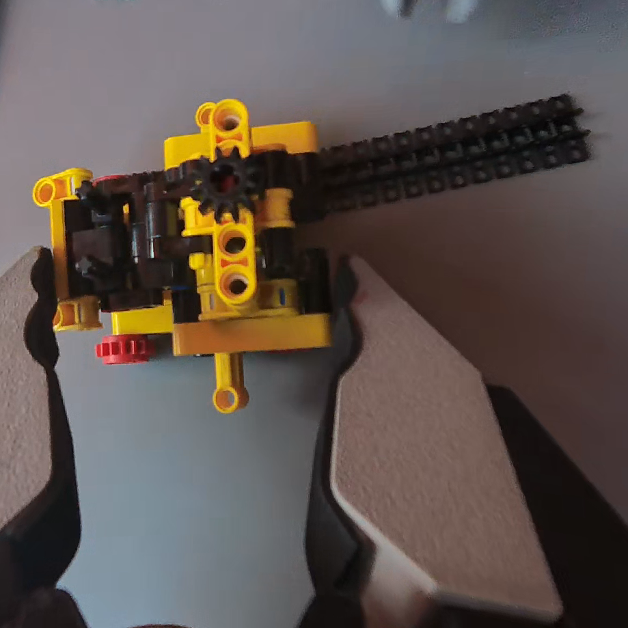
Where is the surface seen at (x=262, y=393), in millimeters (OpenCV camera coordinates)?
(-18, 24, 166)

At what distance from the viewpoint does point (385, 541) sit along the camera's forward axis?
0.230ft

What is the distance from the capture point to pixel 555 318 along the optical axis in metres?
0.173

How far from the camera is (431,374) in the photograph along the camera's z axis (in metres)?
0.098

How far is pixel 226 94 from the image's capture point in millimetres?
181

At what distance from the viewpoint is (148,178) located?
0.127 meters

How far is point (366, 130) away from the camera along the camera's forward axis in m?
0.181

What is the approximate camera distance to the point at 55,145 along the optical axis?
0.577 ft

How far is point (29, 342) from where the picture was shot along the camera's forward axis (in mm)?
90

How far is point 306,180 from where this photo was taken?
0.128 m
